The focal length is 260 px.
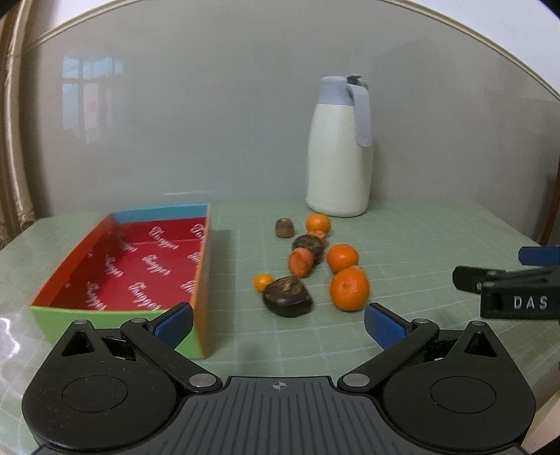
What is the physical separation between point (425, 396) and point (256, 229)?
40.5cm

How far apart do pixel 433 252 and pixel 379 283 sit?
0.15 m

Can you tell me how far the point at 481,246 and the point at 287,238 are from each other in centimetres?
37.1

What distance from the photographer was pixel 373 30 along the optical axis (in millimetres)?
438

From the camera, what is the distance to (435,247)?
38.9 cm

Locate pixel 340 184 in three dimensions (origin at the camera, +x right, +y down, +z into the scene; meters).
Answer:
(0.112, -0.105, 0.463)

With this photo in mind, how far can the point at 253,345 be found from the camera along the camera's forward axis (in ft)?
0.73

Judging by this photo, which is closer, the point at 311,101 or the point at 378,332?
the point at 378,332

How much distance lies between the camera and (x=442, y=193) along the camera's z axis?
24.88 inches

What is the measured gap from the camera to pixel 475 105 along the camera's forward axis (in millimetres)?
520

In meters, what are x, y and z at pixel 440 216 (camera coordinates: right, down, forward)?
(0.375, -0.059, 0.525)

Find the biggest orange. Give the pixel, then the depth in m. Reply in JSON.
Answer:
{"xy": [349, 288], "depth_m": 0.249}

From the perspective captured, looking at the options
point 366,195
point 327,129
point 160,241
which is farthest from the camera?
point 366,195

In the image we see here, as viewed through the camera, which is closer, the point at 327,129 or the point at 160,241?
the point at 160,241

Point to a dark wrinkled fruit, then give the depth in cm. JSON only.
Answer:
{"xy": [288, 296], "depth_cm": 24.9}

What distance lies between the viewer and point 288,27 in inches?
16.99

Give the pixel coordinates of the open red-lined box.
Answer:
(119, 312)

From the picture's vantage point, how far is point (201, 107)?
499 millimetres

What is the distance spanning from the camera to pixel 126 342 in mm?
80

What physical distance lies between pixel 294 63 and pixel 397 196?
413 mm
